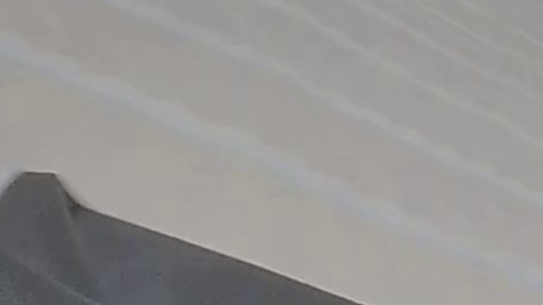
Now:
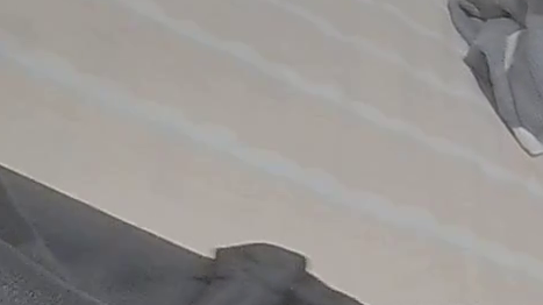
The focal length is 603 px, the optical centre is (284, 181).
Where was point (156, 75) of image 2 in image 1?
[451, 207]
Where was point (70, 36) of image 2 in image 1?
[386, 178]
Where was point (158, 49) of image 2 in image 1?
[442, 181]
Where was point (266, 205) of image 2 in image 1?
out of view
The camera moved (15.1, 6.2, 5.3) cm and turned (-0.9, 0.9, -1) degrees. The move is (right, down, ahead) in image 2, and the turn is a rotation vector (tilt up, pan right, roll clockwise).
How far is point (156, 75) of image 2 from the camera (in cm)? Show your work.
In image 1: (451, 207)
Lens distortion: small
Corrected for the turn = (451, 207) rotated by (0.9, -0.9, 1) degrees = (440, 200)
Parallax in x = 440 - 156 = 284 px
Pixels from centre = 440 - 284 = 156 px
Depth = (focal length * move right - pixels from centre * move ahead) / parallax = (603 * 15.1 - 156 * 5.3) / 284 = (9105.3 - 826.8) / 284 = 8278.5 / 284 = 29.1 cm
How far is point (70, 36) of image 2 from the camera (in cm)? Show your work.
In image 1: (386, 178)
Lens distortion: too large to triangulate
Depth ~ 27.1 cm
